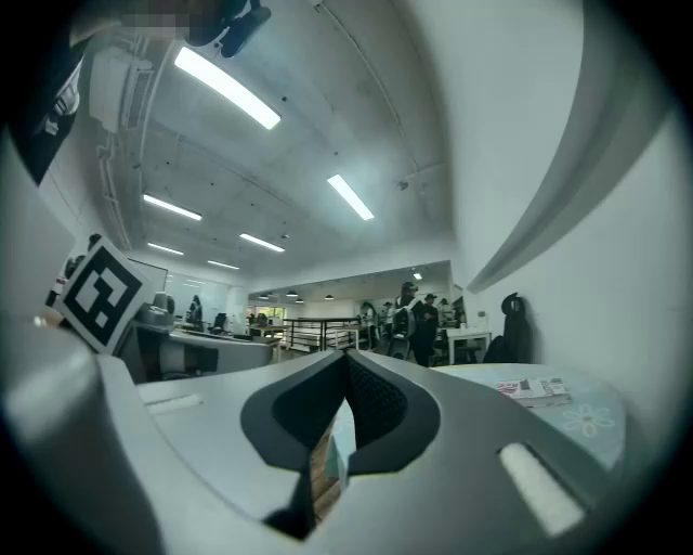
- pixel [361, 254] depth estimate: 4363 mm
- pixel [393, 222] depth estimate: 3844 mm
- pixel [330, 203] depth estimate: 3329 mm
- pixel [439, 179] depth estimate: 2263 mm
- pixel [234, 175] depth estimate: 2473 mm
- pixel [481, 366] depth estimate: 707 mm
